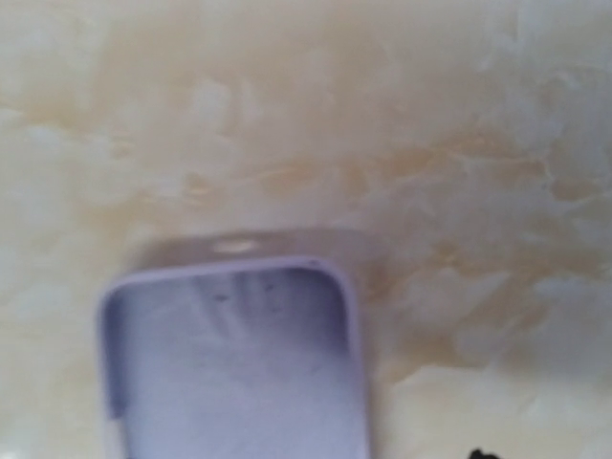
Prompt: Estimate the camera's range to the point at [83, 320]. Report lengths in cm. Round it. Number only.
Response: 15

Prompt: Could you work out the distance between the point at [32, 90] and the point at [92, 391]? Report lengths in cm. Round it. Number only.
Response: 10

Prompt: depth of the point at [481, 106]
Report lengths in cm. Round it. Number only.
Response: 14

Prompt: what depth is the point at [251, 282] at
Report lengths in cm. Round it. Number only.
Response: 14

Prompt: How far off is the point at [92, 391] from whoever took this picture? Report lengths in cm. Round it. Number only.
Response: 14

